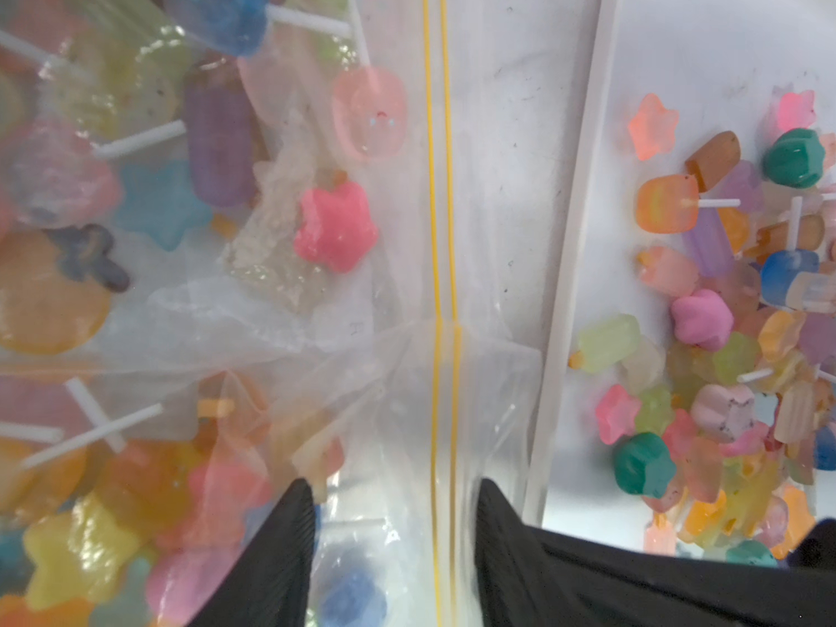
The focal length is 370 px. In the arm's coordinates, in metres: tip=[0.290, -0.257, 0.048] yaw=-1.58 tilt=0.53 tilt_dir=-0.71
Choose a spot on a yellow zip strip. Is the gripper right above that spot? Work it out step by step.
Yellow zip strip: at (435, 421)
Going straight down, the gripper lands at: (370, 450)
Error right in the image ≈ 0.023 m
Error up in the image ≈ 0.006 m
Image right, in the arm's axes = (cos(yaw), sin(yaw)) = (cos(-1.58), sin(-1.58)) = (-0.009, -1.000)
Image up, in the arm's axes = (-sin(yaw), cos(yaw)) = (1.000, -0.009)
Move = error right × image right + error up × image up = 0.023 × (-0.009, -1.000) + 0.006 × (1.000, -0.009) = (0.006, -0.023) m
New position = tip + move = (0.290, -0.257) + (0.006, -0.023) = (0.296, -0.280) m
Distance to move = √(0.006² + (-0.023)²) = 0.024 m
Lined up (within 0.02 m)? 0.024 ≥ 0.02, so no
